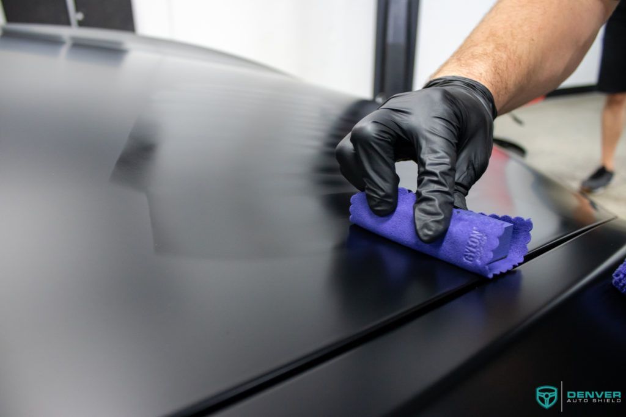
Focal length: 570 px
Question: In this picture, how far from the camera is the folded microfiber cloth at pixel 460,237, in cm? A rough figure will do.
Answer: It's roughly 30 cm from the lens.

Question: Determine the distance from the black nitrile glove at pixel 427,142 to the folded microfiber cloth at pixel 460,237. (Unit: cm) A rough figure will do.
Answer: They're about 6 cm apart.

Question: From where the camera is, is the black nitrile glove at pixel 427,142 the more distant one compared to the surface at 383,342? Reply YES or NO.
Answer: YES

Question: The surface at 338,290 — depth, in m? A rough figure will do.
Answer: Around 0.29 m.

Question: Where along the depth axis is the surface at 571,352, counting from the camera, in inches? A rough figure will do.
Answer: About 11 in from the camera.

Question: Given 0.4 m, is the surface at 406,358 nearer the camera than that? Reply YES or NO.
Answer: YES

